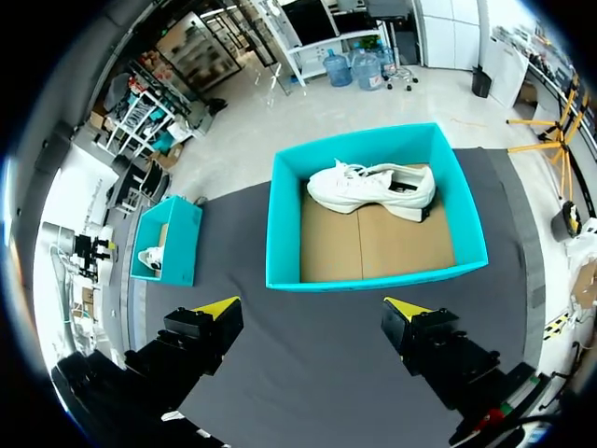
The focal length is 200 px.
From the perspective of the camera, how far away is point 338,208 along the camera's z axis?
447 millimetres

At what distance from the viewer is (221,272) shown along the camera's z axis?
54.4 centimetres

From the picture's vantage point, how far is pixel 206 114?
2.532 meters

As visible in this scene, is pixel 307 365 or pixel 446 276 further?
pixel 307 365

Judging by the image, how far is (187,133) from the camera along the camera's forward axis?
8.172 feet

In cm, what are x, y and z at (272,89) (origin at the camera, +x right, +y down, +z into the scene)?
(-60.4, -209.5, 233.1)

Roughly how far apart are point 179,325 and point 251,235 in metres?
0.497

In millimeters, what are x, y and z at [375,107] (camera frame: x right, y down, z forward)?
(591, -1162, 1542)

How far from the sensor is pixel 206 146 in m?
2.397

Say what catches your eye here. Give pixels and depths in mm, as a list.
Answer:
- shoe (373,187): 347 mm

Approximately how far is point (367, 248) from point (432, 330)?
36.1 centimetres

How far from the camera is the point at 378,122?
147.1 centimetres

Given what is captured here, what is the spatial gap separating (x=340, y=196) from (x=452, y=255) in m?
0.280

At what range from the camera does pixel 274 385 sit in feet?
1.247

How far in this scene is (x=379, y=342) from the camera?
0.346m

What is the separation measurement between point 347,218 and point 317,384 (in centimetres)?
40.3

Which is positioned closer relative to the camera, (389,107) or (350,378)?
(350,378)

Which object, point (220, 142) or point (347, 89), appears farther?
point (220, 142)
